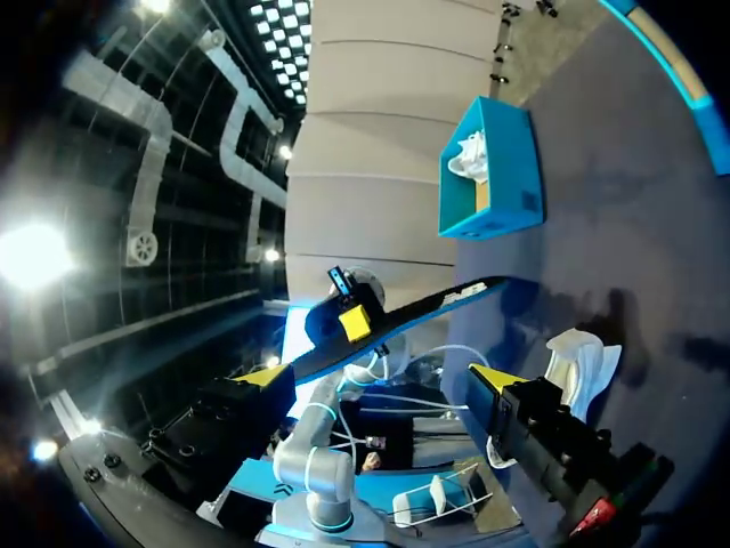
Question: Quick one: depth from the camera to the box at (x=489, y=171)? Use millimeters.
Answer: 402mm

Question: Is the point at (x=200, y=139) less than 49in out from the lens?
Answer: no

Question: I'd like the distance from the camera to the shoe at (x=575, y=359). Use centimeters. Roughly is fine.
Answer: 22cm

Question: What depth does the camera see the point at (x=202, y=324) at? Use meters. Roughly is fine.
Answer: 3.89m

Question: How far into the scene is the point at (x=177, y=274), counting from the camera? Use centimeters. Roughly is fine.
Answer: 313cm

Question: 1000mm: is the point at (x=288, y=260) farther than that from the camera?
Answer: yes

